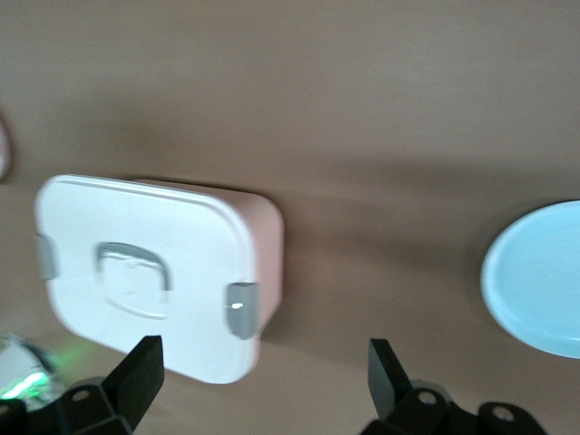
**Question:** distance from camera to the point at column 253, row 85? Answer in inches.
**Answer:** 18.5 inches.

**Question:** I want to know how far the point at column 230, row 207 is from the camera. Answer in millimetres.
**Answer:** 369 millimetres.

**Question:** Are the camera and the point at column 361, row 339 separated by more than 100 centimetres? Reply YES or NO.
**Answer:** NO.

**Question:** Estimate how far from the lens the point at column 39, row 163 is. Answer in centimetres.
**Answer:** 67.1 centimetres.

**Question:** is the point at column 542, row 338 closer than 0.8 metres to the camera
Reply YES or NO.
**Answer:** YES.

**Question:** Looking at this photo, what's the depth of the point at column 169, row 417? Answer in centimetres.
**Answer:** 73.9 centimetres.

